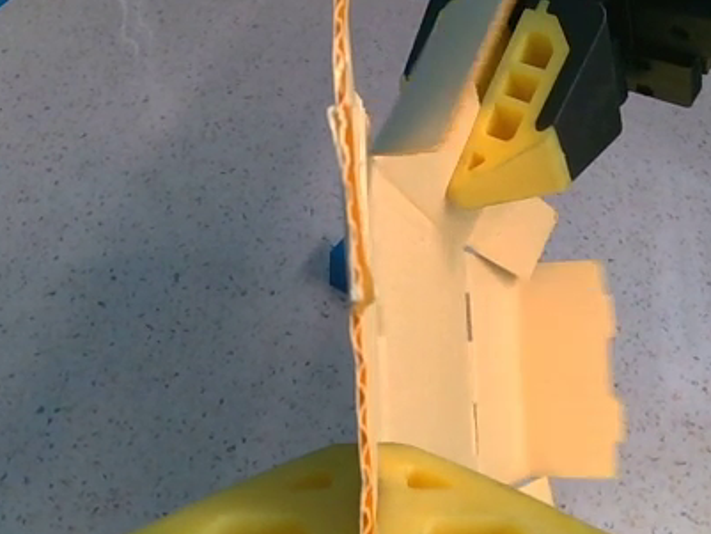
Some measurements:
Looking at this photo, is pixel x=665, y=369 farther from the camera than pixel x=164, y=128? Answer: No.
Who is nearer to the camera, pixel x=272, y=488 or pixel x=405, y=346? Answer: Pixel x=272, y=488.
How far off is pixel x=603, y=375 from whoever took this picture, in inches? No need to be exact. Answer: 12 in.
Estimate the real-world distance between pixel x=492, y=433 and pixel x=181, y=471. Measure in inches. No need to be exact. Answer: 7 in.
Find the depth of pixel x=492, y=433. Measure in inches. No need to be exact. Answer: 11 in.
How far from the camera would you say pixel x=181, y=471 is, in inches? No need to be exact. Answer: 14 in.
